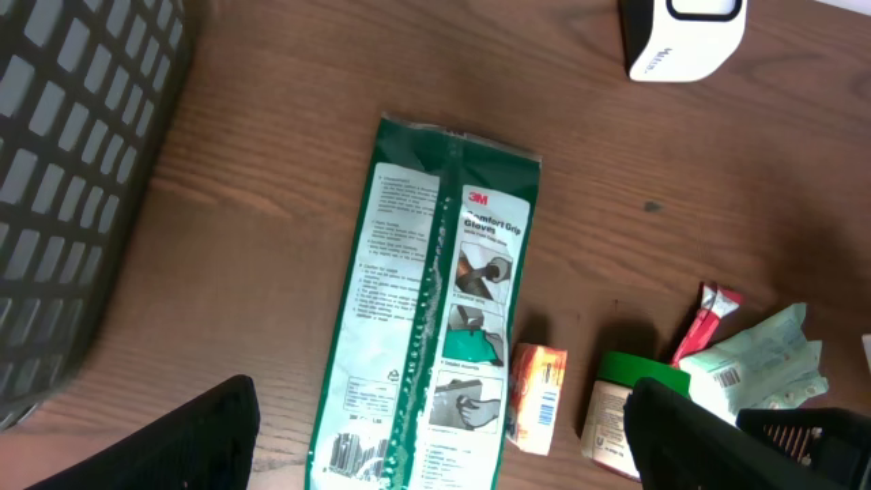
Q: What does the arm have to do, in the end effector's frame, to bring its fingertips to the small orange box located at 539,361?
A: Move the gripper 3 in to the right, 6 in down and 7 in forward.
